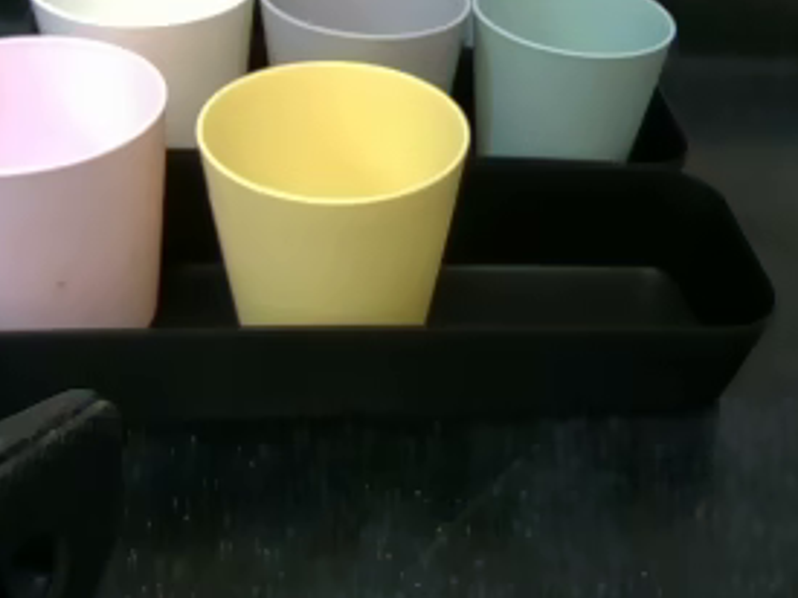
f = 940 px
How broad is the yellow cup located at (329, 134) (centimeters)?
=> around 6.4 centimeters
